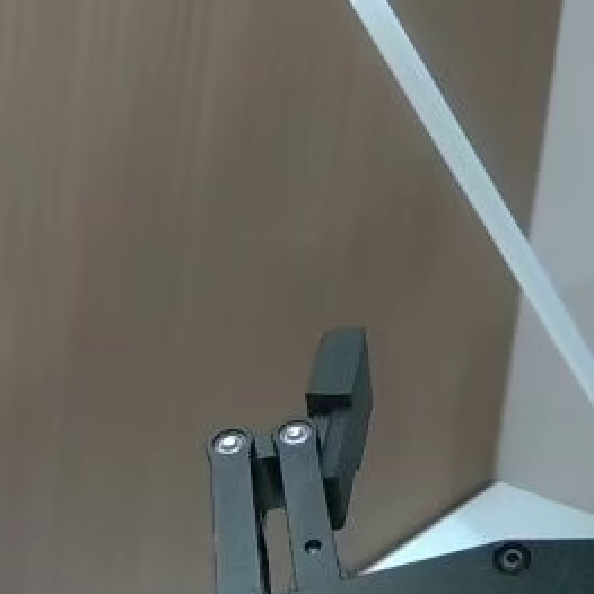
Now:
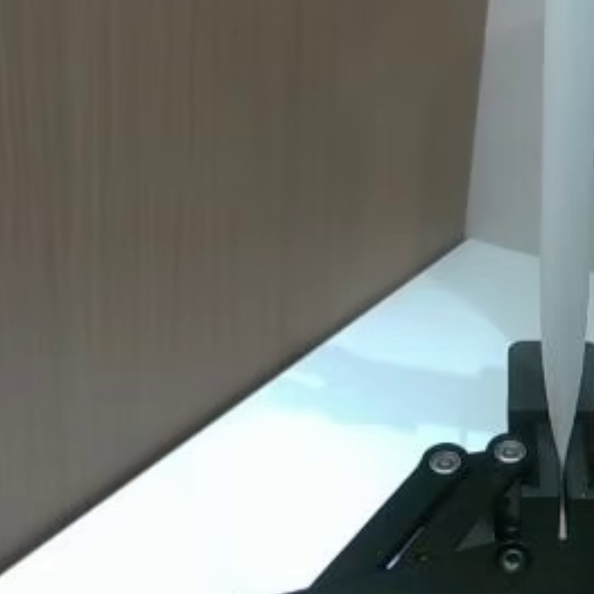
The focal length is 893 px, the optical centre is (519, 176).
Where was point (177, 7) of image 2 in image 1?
[263, 284]
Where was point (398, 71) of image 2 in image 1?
[441, 328]
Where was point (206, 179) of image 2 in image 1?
[270, 424]
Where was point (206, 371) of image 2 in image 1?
out of view
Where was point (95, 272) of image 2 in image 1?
[172, 502]
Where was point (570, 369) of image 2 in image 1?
out of view
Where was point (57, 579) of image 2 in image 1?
out of view
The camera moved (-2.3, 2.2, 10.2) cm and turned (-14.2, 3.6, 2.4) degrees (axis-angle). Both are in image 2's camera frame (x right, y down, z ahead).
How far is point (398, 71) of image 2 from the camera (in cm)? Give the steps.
Same point in image 1: (441, 328)
Lens distortion: small
Corrected for the turn = (441, 328) rotated by (14.2, -3.6, -2.4) degrees = (387, 110)
Shift in y = 110 - 71 = 39 px
Pixels from centre = 110 - 176 = -66 px
Depth = (focal length × move down - pixels from centre × move ahead) / shift = (893 × 2.2 - (-66) × 10.2) / 39 = (1964.6 - (-673.2)) / 39 = 2637.8 / 39 = 67.6 cm
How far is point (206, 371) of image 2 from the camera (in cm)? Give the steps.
Same point in image 1: out of view, so can't triangulate
Estimated depth ≈ 52.9 cm
